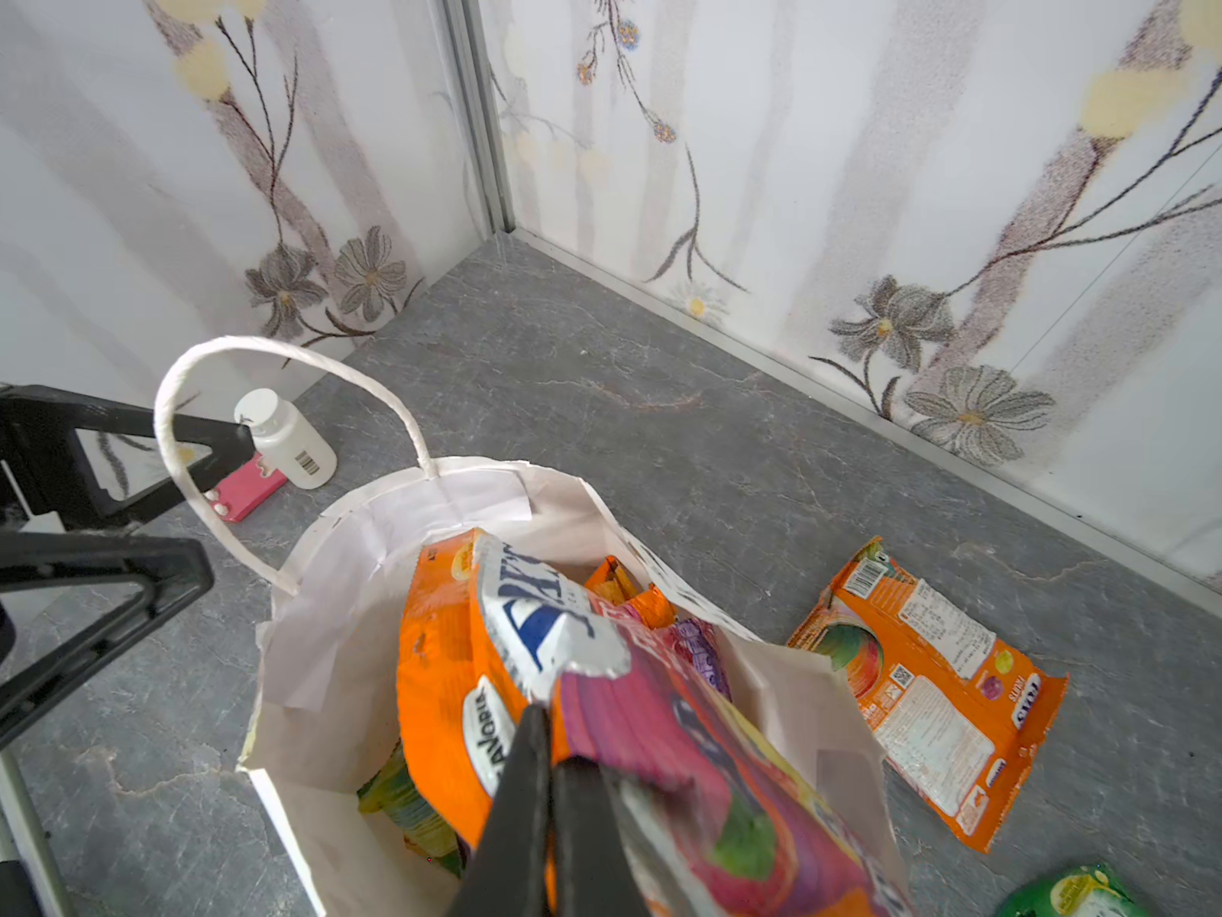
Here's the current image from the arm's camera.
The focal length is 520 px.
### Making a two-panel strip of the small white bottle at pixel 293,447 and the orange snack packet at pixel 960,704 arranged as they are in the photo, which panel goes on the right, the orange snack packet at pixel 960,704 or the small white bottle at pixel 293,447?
The orange snack packet

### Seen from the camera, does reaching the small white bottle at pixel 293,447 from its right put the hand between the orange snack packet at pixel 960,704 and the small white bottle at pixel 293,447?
Yes

